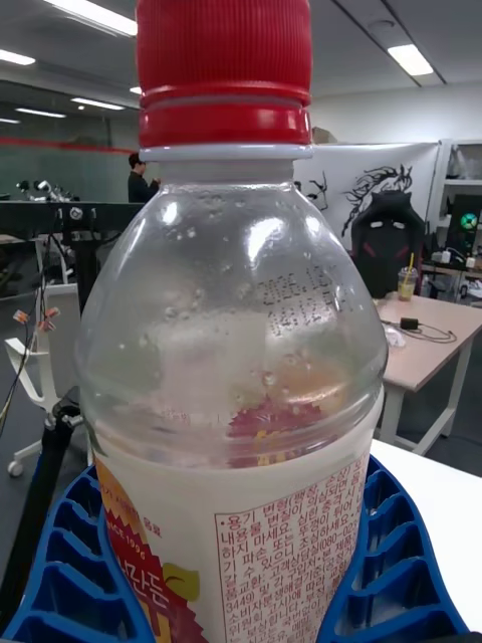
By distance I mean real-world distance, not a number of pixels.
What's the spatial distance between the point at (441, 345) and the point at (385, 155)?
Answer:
Roughly 4.76 m.
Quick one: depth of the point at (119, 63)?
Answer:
Roughly 5.52 m.
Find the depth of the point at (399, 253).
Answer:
Roughly 2.82 m.
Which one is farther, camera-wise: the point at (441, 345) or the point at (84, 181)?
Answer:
The point at (84, 181).
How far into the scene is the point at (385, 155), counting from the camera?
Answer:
Roughly 5.41 m.
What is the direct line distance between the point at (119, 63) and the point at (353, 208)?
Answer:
Roughly 3.92 m.
